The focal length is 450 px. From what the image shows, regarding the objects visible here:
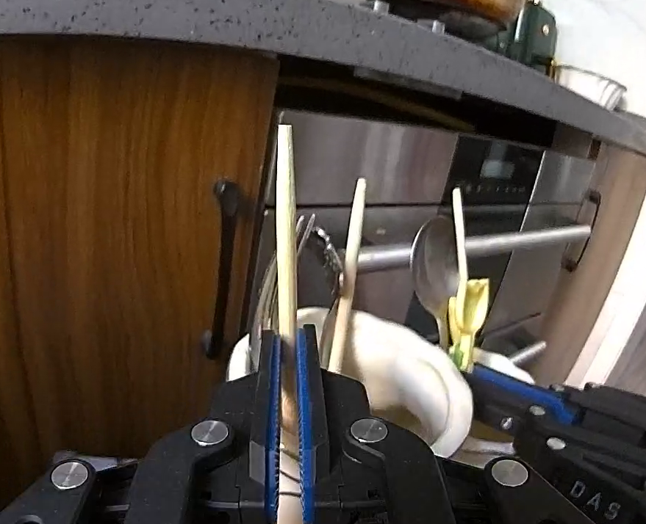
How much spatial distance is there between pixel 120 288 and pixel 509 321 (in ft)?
1.921

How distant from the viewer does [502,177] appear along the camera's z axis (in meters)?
0.492

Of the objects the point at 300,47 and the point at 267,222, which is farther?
the point at 267,222

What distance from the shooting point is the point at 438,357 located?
0.162m

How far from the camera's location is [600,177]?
2.193ft

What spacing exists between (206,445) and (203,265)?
0.260m

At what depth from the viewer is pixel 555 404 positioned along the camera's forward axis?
0.174m

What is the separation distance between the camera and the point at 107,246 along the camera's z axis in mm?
277

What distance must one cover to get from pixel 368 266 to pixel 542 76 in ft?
0.928

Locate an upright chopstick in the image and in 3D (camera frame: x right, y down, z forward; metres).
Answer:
[285,225], at (-0.012, -0.012, 0.147)

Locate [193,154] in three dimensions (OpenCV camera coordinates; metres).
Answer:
(-0.085, -0.070, 0.283)

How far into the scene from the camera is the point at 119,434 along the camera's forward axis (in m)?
0.352

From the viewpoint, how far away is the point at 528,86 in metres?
0.401

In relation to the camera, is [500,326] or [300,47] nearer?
[300,47]

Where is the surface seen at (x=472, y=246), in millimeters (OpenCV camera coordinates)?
(149, -14, 435)

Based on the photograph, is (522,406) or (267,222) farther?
(267,222)

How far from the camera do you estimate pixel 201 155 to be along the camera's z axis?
0.286 m

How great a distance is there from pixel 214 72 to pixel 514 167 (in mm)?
379
